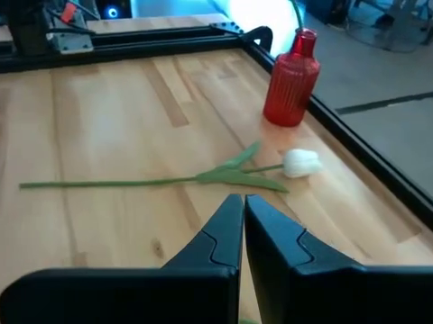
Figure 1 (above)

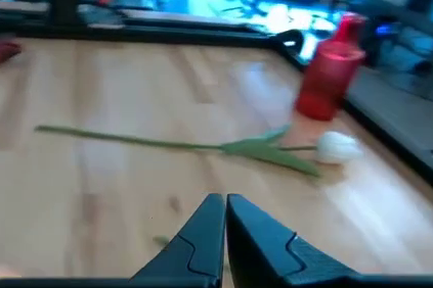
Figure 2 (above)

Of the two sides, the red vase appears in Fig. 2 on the right.
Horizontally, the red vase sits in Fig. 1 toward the right.
